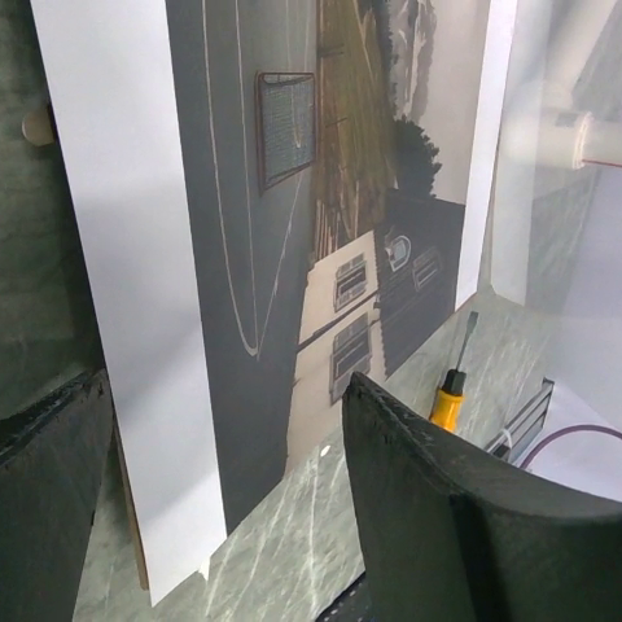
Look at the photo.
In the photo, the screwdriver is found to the right of the gripper.
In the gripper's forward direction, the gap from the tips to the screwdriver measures 4.9 inches.
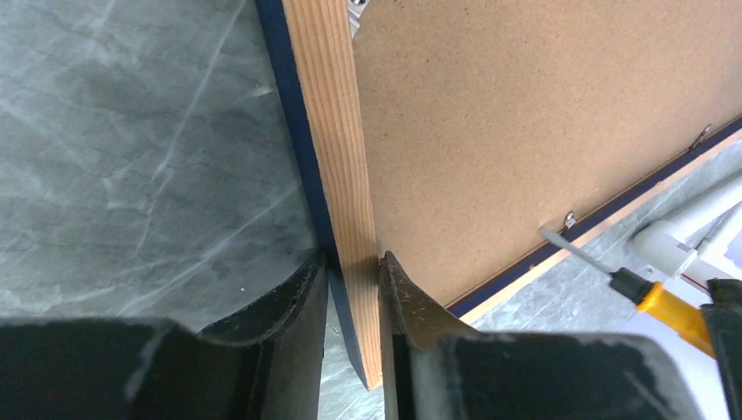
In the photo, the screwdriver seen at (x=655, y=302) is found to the right of the gripper.
